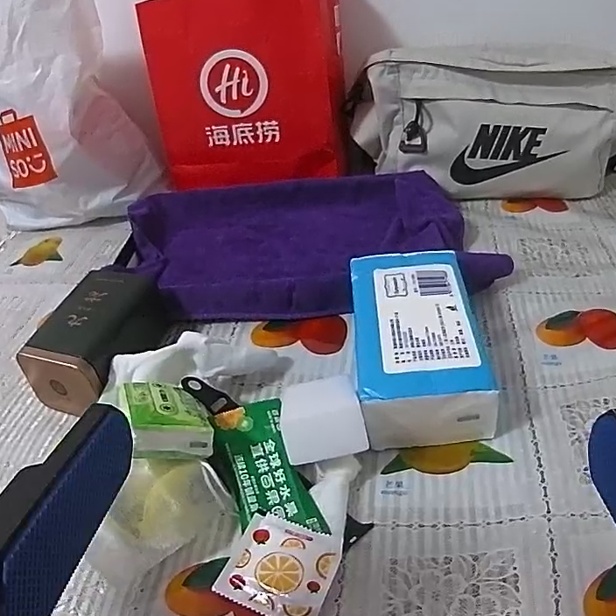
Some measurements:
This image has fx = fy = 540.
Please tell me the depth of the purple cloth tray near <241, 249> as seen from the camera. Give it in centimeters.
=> About 57.8 centimeters.
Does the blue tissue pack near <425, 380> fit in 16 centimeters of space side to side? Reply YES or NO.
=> YES.
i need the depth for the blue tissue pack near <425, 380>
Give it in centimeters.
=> About 33.2 centimeters.
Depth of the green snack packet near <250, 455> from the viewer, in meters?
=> About 0.334 meters.
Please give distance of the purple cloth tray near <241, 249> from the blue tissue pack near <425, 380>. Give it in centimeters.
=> About 31.1 centimeters.
